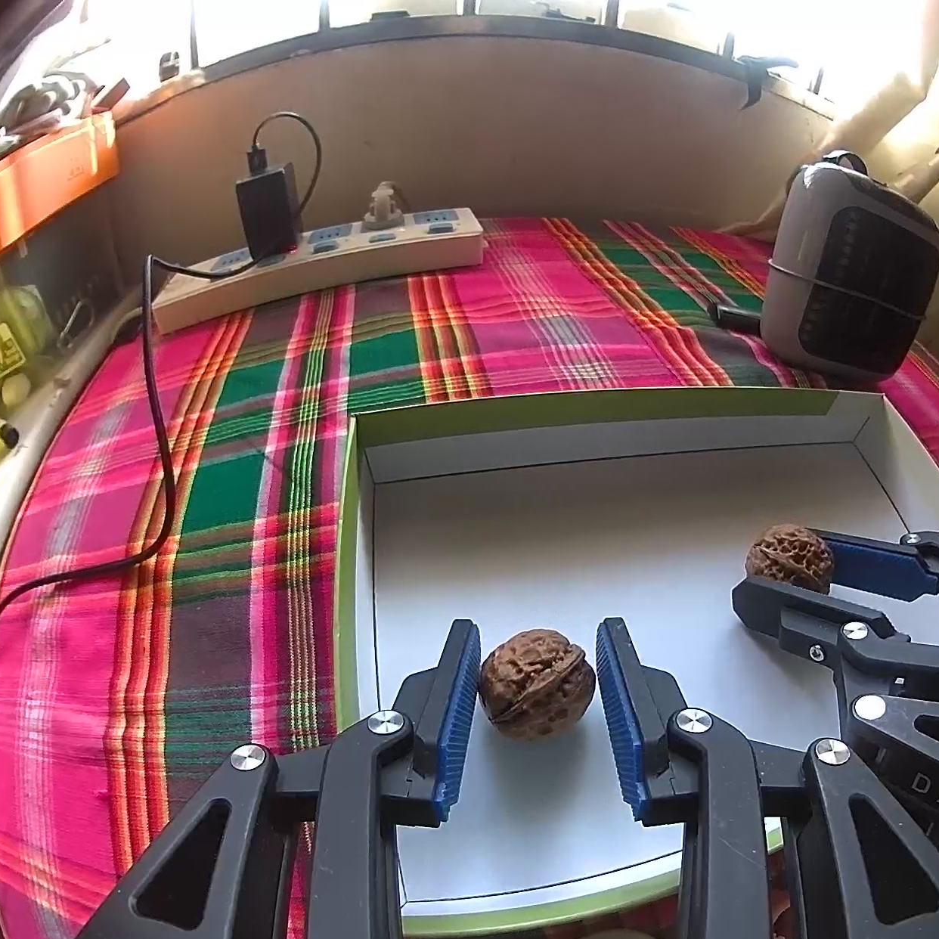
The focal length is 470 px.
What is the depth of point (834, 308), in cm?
20.6
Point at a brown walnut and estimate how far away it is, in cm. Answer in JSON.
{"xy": [537, 680], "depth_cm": 10.6}
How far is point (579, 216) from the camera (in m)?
0.39
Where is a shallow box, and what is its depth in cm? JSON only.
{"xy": [563, 509], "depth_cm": 16.6}
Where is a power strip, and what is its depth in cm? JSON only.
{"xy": [432, 240], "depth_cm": 27.2}
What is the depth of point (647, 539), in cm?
16.2
